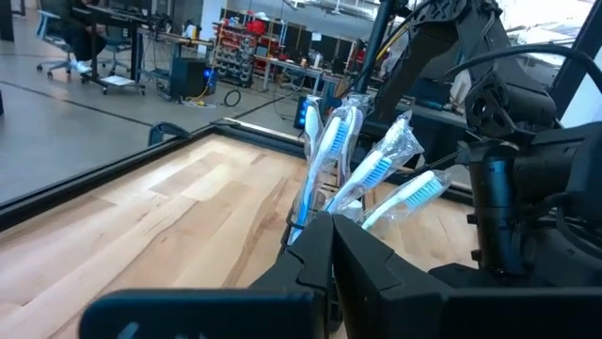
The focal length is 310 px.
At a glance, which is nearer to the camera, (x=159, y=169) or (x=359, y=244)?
(x=359, y=244)

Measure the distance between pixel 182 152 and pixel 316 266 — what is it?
55.9 cm

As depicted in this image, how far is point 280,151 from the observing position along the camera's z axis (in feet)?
2.341

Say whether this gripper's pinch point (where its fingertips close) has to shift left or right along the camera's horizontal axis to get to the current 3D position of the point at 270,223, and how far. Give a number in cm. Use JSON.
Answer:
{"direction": "left", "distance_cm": 5.7}

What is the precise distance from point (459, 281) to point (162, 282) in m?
0.283

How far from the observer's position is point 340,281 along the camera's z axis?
87 mm

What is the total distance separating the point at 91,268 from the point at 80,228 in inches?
2.64

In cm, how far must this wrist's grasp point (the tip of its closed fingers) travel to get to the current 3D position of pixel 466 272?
24.7

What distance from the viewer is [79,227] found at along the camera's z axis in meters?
0.331

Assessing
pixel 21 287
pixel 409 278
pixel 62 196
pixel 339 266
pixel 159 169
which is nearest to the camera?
pixel 409 278

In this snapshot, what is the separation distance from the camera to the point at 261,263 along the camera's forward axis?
0.352 m

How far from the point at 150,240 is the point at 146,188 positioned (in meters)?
0.118

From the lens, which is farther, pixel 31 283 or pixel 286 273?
pixel 31 283

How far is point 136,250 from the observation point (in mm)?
322

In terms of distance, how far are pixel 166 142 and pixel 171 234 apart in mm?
275

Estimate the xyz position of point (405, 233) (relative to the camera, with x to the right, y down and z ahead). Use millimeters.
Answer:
(169, 100, 505)

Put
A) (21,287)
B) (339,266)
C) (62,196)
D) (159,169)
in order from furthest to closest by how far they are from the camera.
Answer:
(159,169) > (62,196) > (21,287) > (339,266)

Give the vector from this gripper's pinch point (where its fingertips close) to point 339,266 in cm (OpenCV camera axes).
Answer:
(0.0, 0.8, -2.2)

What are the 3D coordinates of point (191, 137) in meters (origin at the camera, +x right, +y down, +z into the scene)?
(-0.234, -0.074, 0.634)

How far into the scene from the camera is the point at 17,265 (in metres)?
0.271

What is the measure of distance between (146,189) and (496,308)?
0.464 m

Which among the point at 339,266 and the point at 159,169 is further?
the point at 159,169

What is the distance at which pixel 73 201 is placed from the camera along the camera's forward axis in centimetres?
36.5

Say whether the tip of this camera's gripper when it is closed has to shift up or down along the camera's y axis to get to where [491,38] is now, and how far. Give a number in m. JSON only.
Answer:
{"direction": "up", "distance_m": 0.182}

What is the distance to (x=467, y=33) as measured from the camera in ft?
1.312

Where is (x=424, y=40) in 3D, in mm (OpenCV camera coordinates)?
(202, -219, 504)

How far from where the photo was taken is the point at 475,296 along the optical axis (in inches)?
1.37
